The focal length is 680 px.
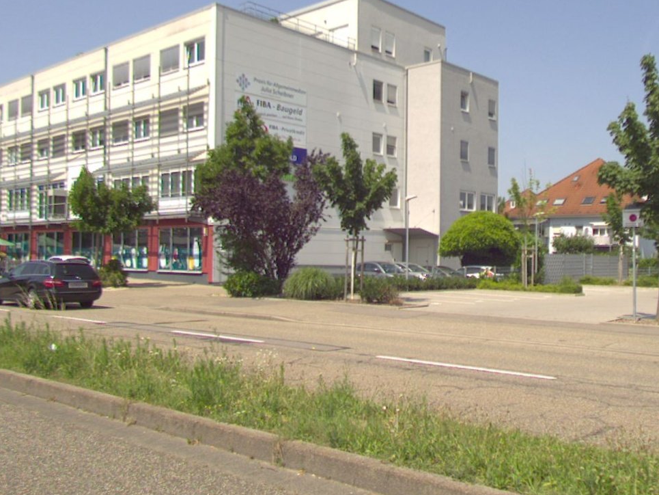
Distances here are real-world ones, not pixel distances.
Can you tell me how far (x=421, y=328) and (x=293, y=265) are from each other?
1010 cm

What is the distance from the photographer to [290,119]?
3971 cm

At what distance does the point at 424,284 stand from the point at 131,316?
1278cm

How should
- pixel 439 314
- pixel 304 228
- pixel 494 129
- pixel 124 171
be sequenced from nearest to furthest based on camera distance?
1. pixel 439 314
2. pixel 304 228
3. pixel 124 171
4. pixel 494 129

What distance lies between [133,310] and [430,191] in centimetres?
2595

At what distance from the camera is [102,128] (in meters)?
44.5

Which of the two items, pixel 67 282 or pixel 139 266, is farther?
pixel 139 266

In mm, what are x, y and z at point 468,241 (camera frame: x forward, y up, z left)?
(34494, 335, -7205)

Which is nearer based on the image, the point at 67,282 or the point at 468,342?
the point at 468,342

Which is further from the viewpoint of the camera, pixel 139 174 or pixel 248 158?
pixel 139 174

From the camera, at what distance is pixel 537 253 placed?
36119mm

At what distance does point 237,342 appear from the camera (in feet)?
43.2

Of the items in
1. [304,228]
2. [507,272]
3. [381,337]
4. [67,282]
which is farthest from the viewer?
[507,272]

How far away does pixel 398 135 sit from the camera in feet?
152

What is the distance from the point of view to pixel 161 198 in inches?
1585

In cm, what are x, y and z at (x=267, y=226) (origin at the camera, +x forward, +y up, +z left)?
(2464, 73, 214)

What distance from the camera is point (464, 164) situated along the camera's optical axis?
4662cm

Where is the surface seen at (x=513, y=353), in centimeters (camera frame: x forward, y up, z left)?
(1140, -177, -317)

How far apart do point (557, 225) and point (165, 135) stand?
143ft

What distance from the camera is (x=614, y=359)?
34.6ft

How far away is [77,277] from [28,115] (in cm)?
3637

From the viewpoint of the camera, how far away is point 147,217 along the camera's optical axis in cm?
3838

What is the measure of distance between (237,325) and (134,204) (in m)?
19.4
